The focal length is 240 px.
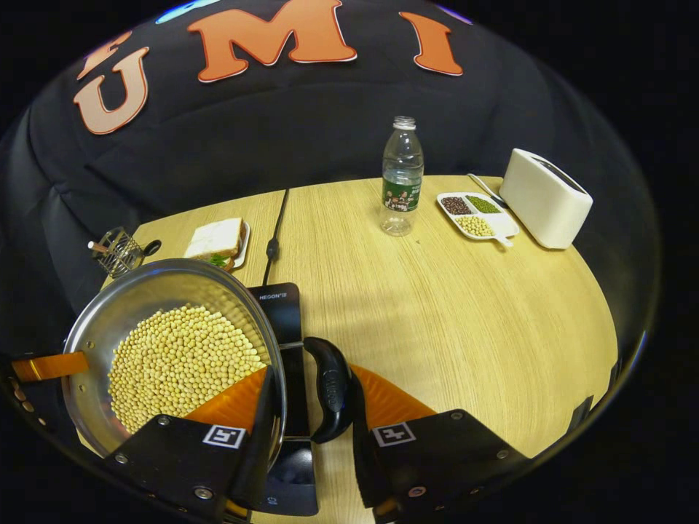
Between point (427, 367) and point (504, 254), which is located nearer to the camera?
point (427, 367)

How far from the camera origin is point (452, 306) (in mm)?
300

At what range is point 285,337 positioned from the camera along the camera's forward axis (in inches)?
8.62

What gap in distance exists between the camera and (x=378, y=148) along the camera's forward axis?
0.549m

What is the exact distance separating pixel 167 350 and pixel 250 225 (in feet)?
1.075

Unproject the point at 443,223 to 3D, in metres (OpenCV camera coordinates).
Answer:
(0.187, -0.084, 0.430)

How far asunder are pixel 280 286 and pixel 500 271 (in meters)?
0.351

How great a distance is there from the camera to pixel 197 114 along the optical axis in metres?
0.358

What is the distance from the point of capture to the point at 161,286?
0.183 metres

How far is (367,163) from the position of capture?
22.86 inches

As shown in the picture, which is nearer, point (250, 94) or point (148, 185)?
point (250, 94)

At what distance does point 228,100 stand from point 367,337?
1.995 ft

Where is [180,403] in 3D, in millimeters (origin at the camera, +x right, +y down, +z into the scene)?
(-141, 145, 128)

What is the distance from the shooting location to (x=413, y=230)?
41.8 cm

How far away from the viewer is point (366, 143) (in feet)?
1.745

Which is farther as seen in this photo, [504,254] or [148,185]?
[148,185]

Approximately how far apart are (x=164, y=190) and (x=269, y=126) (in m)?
0.382
